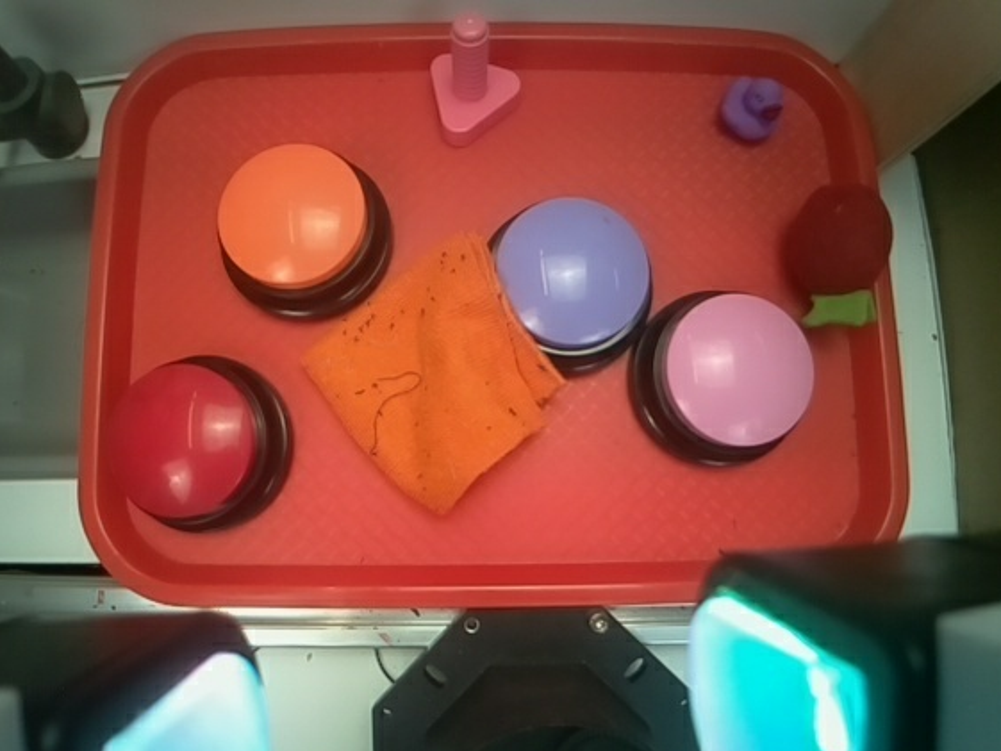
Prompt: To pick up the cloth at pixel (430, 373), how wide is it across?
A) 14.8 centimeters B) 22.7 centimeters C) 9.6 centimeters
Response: C

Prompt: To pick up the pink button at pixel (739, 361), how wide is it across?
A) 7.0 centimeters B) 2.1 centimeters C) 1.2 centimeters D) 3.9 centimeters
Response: A

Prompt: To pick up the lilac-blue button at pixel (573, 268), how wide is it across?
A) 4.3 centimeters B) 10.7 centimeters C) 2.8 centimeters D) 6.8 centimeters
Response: D

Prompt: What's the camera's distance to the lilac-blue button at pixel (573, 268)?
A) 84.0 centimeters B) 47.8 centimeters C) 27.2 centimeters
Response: C

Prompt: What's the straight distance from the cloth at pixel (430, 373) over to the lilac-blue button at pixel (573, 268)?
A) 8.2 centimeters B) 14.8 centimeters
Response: A

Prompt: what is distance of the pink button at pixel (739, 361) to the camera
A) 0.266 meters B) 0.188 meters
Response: A

